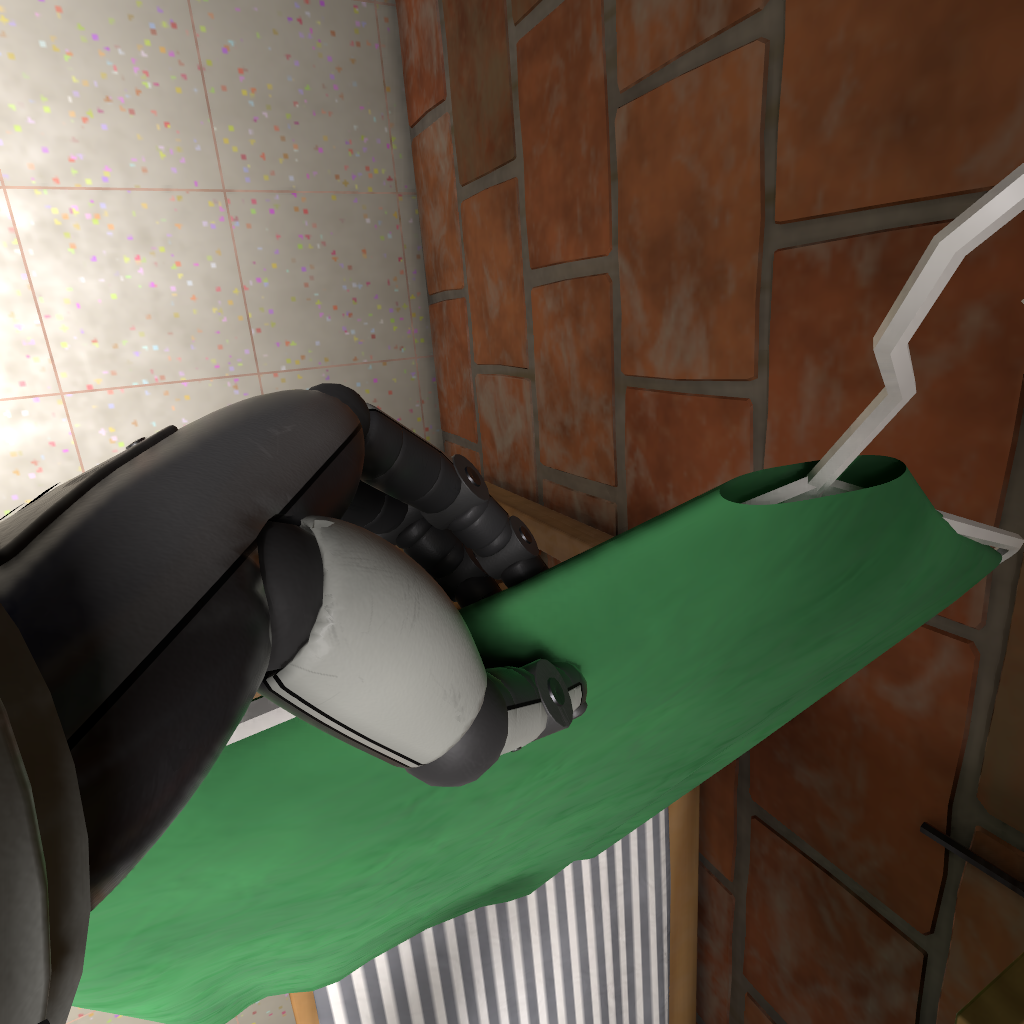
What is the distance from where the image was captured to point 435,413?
1.362 meters

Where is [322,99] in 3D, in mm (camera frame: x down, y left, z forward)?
(-735, 337, 1129)

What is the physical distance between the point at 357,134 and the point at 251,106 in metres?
0.182

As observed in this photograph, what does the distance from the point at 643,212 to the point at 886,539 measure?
2.018 feet

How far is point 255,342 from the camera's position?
1.168 metres

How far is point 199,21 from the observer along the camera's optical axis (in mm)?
1023

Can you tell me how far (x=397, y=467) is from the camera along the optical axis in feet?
0.417

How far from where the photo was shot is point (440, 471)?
0.137 meters

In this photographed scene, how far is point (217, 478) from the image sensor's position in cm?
7.4

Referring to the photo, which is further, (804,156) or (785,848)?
(785,848)

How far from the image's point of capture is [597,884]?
697 millimetres

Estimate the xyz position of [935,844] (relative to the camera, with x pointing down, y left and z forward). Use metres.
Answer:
(0.279, -0.356, 0.533)

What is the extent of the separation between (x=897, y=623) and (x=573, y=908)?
57.4 cm

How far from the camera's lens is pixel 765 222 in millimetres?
561

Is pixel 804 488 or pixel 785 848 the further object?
pixel 785 848

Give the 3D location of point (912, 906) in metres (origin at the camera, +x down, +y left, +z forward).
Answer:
(0.351, -0.357, 0.565)

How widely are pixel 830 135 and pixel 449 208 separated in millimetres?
760

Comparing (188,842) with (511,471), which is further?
(511,471)

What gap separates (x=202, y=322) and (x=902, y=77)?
106.6 cm

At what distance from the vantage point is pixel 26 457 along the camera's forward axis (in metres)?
1.048

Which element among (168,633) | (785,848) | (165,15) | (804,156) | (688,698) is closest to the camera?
(168,633)

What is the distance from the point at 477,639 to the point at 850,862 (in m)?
0.670

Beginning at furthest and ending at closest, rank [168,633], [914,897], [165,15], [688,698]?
[165,15] → [914,897] → [688,698] → [168,633]
